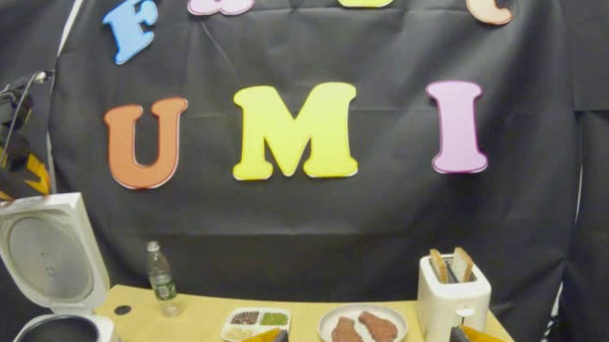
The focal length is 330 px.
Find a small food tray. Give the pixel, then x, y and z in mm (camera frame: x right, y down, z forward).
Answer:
(254,322), at (-139, 412, 692)

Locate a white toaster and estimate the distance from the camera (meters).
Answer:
[452,298], 0.486 meters

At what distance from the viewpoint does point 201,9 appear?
94.4 cm

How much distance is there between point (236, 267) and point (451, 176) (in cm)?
72.1

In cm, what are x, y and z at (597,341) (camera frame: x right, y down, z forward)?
(87.6, 57.2, 51.0)

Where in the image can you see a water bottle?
(160, 279)

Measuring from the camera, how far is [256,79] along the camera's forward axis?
0.95 metres

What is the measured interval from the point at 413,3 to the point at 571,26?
0.62m

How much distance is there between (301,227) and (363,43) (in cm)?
67.1

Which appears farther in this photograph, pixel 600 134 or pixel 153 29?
pixel 153 29

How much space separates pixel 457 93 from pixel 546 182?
43.9 cm

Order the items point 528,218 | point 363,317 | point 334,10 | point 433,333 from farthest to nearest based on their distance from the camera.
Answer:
point 334,10 > point 528,218 > point 363,317 > point 433,333

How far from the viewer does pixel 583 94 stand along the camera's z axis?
73.8cm

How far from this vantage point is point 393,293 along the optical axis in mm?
869

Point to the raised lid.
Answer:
[48,255]

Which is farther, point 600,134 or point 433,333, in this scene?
point 600,134

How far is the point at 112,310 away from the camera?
0.75 m

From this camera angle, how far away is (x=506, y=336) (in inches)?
19.01

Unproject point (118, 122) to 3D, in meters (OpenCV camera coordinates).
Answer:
(-0.632, -0.203, 0.926)

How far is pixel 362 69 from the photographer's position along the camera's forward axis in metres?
0.92

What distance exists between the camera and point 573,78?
2.565 feet
